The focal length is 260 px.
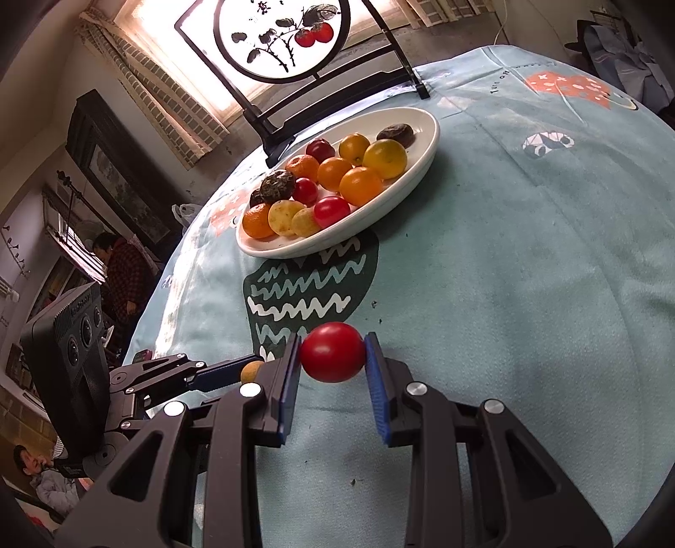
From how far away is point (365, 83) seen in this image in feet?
1.34

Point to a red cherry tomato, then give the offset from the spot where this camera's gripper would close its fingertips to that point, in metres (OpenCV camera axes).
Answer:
(332, 352), offset (-0.002, -0.004, -0.021)

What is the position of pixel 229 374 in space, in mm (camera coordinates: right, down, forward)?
(-77, 73, 170)

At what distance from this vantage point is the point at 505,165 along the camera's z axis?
0.16 m

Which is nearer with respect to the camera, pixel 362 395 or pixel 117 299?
pixel 362 395

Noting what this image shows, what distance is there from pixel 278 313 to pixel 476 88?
0.40m

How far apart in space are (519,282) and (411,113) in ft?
0.78

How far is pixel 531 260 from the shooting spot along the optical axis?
0.384 feet

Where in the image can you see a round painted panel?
(279,38)

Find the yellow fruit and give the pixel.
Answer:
[251,371]

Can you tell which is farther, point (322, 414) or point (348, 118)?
point (348, 118)

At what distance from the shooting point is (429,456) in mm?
50

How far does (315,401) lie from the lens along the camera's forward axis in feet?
0.48

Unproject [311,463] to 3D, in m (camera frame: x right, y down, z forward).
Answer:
(-0.013, 0.107, 0.118)

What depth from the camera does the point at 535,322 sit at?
9.9 centimetres

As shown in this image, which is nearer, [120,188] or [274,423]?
[274,423]

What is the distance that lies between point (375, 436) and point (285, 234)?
0.20 metres

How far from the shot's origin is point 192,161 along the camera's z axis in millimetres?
1044

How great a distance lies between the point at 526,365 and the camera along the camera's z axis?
0.09 metres

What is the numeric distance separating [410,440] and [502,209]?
157mm
